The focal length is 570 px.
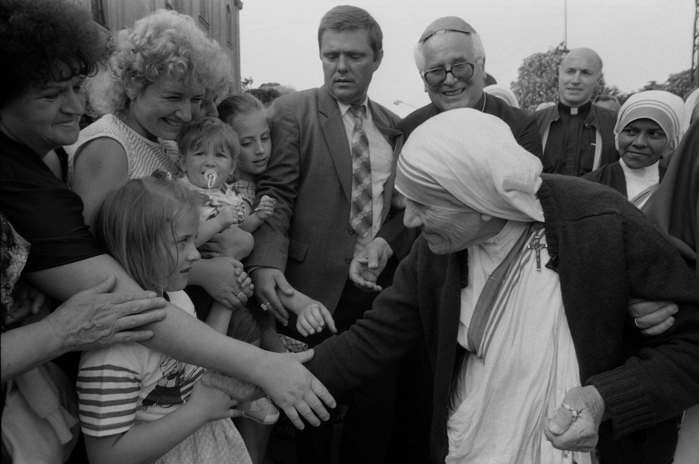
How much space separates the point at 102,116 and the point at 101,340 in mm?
1219

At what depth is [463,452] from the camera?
80.7 inches

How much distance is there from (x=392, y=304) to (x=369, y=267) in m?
0.55

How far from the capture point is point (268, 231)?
289 cm

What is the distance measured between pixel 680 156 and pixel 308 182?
1.74 meters

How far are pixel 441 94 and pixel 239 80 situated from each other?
1123 cm

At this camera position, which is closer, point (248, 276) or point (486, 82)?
point (248, 276)

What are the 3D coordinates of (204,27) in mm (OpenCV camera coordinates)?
(-2714, -3820, 10688)

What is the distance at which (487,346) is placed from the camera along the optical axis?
1973 millimetres

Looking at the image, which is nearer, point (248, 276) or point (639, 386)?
point (639, 386)

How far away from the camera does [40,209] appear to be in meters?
1.67

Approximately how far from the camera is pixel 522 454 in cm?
196

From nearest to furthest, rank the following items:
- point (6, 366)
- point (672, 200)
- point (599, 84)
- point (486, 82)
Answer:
point (6, 366) < point (672, 200) < point (486, 82) < point (599, 84)

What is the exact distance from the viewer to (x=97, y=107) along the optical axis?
2.60 meters

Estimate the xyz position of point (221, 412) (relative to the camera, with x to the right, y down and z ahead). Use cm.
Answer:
(-45, 63, 200)

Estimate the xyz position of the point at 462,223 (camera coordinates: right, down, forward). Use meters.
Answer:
(0.37, -0.03, 1.91)

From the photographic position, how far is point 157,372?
6.36 ft

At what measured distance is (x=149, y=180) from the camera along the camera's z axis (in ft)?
6.68

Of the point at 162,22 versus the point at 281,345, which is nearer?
the point at 162,22

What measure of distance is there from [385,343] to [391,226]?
2.94ft

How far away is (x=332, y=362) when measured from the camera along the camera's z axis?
2.29 metres

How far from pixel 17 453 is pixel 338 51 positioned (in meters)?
2.42

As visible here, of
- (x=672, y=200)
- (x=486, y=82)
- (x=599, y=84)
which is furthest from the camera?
(x=599, y=84)
